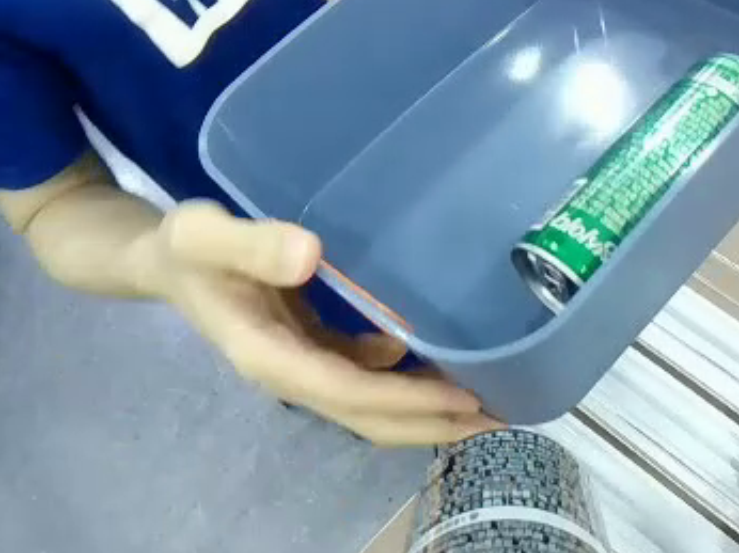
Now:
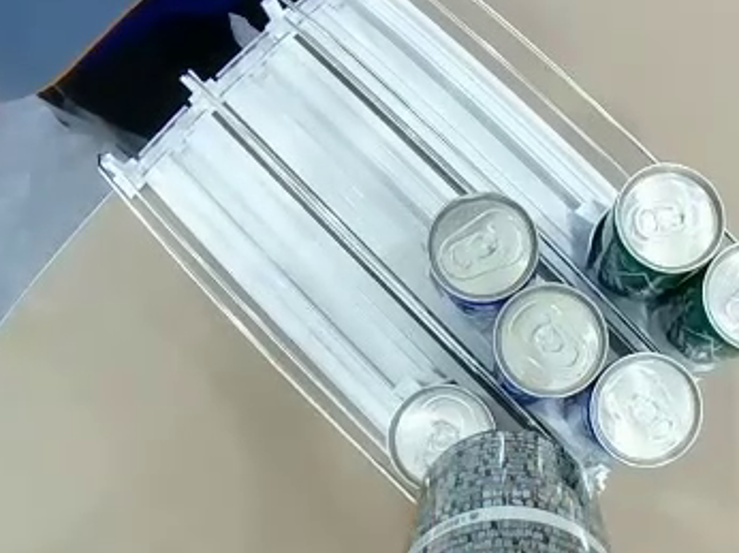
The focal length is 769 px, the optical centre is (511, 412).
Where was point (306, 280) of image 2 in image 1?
[643, 520]
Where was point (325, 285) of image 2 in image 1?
[660, 522]
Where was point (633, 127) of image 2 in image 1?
out of view
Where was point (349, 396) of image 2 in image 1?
out of view
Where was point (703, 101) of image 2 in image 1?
out of view
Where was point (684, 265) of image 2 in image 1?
out of view
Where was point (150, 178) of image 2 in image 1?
hidden
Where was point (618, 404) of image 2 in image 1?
out of view
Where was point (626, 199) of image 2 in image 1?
out of view
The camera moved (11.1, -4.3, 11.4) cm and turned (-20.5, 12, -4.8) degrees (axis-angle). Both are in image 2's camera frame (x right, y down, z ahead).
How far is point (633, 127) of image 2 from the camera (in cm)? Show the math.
Match in image 1: out of view, so can't triangulate
Depth by eye ≈ 48.2 cm
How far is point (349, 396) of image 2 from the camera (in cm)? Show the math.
Match in image 1: out of view, so can't triangulate
Depth by eye ≈ 47.9 cm
